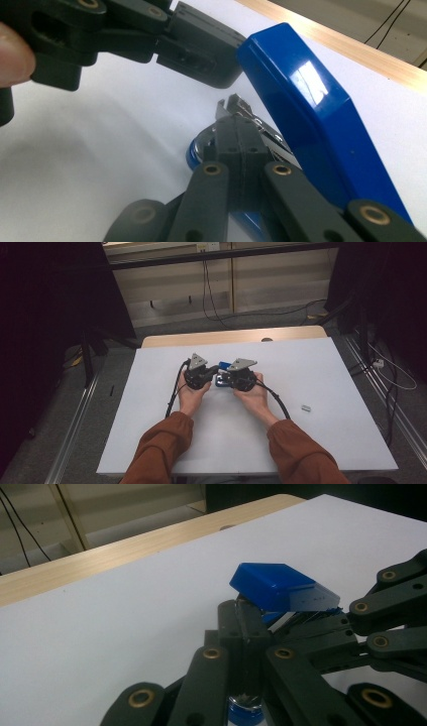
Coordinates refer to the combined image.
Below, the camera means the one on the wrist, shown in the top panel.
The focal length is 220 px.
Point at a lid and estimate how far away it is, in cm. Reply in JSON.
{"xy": [311, 110], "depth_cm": 8.0}
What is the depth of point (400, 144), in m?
0.17
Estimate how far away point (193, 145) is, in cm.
13.7
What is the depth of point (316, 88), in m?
0.08
